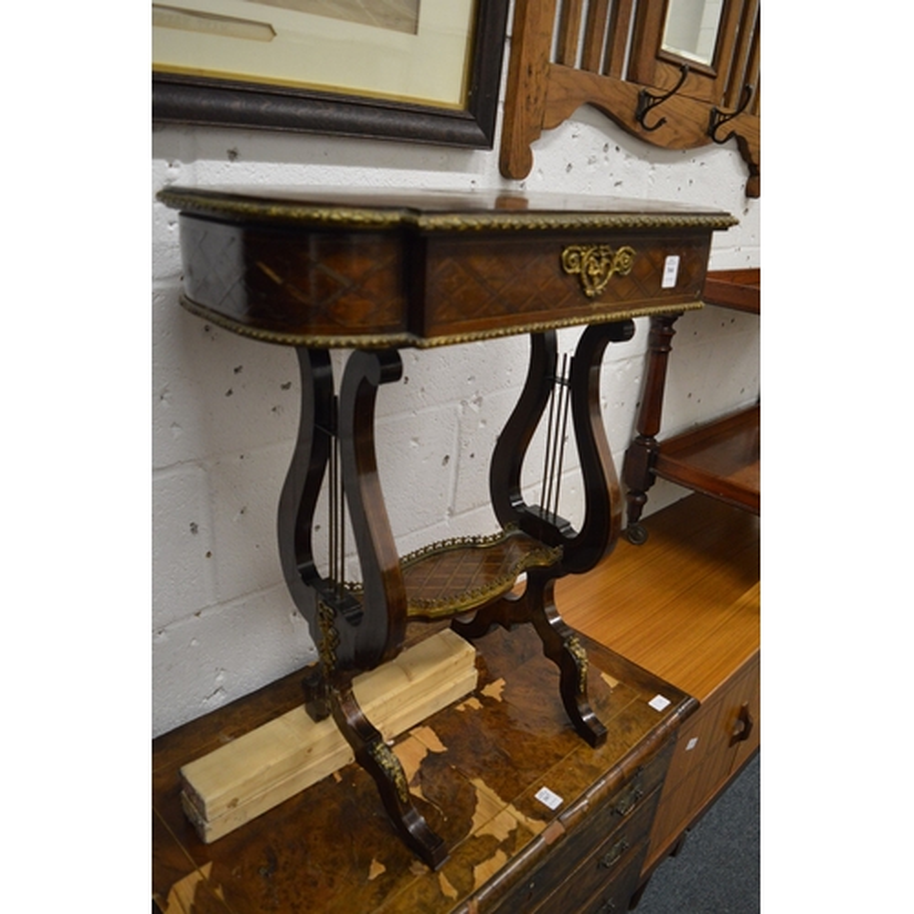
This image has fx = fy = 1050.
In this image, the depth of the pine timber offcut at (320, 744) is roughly 43.2 in.
